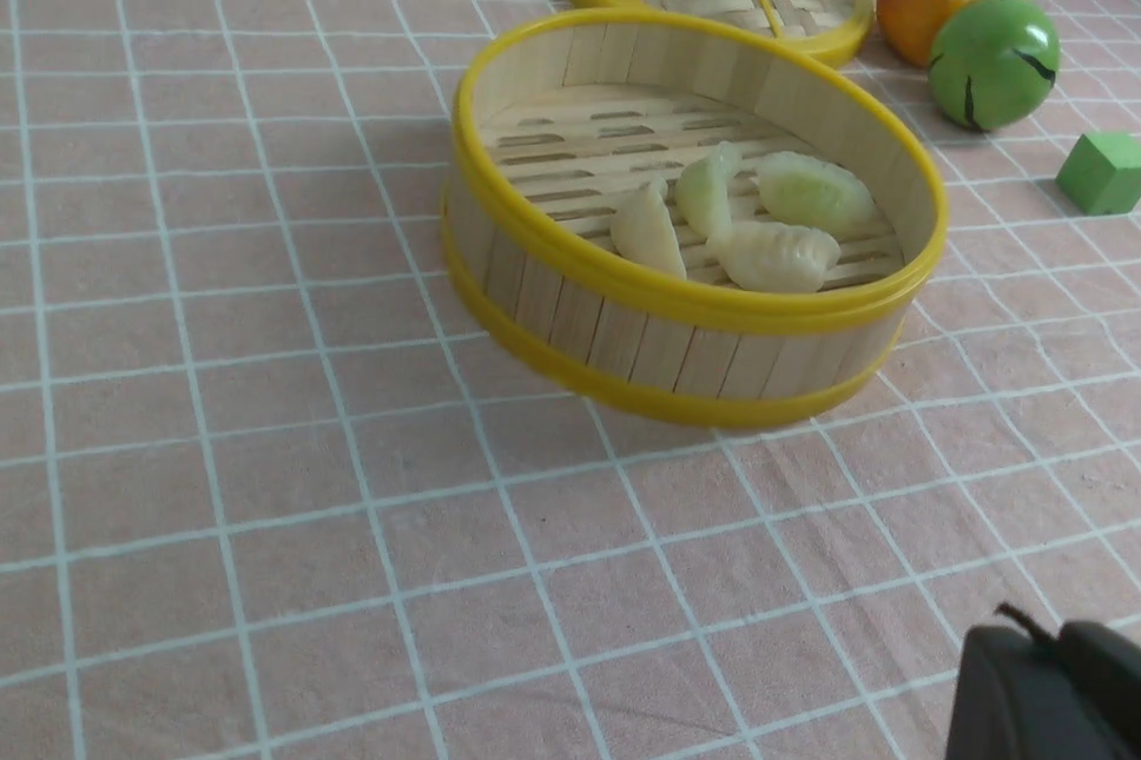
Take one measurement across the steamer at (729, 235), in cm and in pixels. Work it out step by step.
Real size: about 19.3 cm
Edge pixels: (454, 146), (915, 295)
Apparent size = sqrt((915 - 454)^2 + (295 - 146)^2) = 484 px
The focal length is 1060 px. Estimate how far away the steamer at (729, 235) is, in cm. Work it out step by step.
Distance = focal length * real size / apparent size = 1060 * 19.3 / 484 = 42.3 cm
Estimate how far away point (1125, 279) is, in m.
0.628
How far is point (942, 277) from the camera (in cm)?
57.9
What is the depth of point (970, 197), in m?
0.647
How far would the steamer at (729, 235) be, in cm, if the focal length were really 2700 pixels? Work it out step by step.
Distance = focal length * real size / apparent size = 2700 * 19.3 / 484 = 107.7 cm
